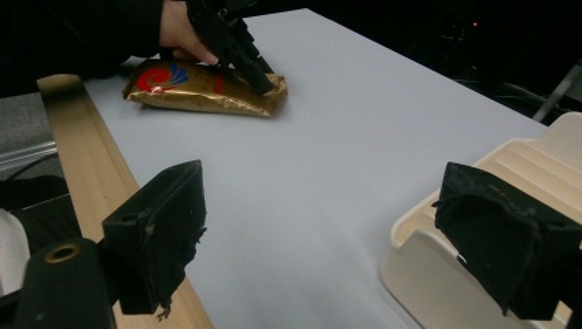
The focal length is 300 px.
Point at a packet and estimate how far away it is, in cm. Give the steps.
Pixel: (175, 85)
Edge pixels: (129, 80), (285, 97)
Span in the image = sqrt((285 - 129)^2 + (97 - 80)^2) = 157 px
Physical span: about 19.2 cm
Distance = focal length * physical span / span in the image = 300 * 19.2 / 157 = 36.7 cm
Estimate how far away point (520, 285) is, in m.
0.065
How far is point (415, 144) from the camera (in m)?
0.362
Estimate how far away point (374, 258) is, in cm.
24.6
